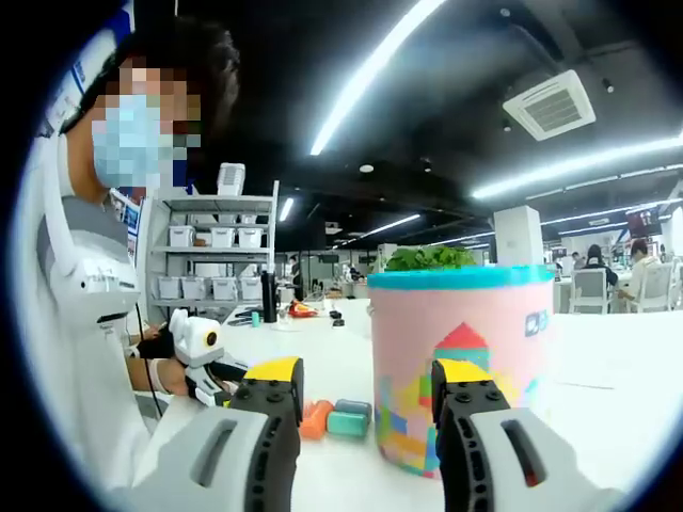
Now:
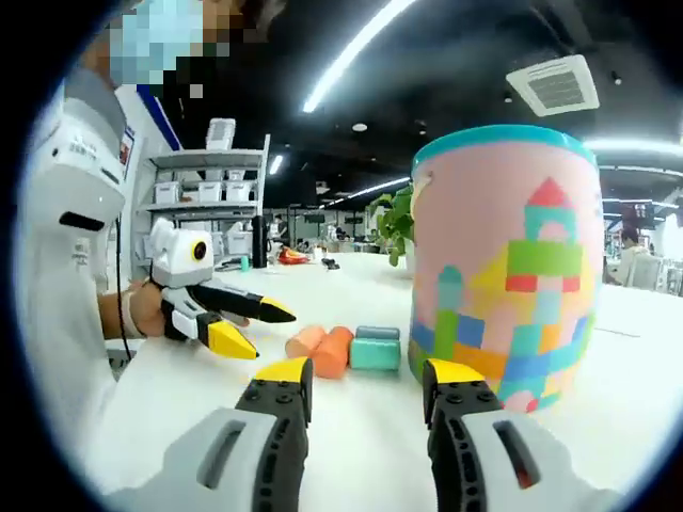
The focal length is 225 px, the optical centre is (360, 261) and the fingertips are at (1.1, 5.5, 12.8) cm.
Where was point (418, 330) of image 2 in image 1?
[376, 412]
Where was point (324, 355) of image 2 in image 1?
[308, 426]
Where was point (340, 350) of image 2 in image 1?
[320, 421]
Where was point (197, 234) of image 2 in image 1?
[208, 324]
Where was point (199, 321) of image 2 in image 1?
[216, 397]
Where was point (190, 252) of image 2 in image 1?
[204, 340]
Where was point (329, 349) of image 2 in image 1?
[312, 420]
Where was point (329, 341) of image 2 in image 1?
[313, 412]
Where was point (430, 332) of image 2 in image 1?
[379, 417]
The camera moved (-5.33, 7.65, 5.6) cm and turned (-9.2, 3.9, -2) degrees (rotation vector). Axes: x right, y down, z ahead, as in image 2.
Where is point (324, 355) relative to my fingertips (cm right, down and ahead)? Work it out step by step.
Same point in image 1: (308, 426)
Lens distortion: too large to triangulate
Depth by eye ~ 17.5 cm
Right of the camera ~ -3.0 cm
Down from the camera ~ 7.9 cm
From the fingertips = (right, down, depth) - fingertips = (-3.0, 7.9, 17.5) - (1.1, 5.5, 12.8) = (-4.1, 2.4, 4.7) cm
Would the fingertips close on that exact spot? no
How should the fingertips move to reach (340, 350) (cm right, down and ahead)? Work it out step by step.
Same point in image 1: (320, 421)
Lens distortion: too large to triangulate
Depth by eye ~ 18.3 cm
Right of the camera ~ -1.7 cm
Down from the camera ~ 7.8 cm
From the fingertips = (right, down, depth) - fingertips = (-1.7, 7.8, 18.3) - (1.1, 5.5, 12.8) = (-2.8, 2.3, 5.5) cm
Would the fingertips close on that exact spot? no
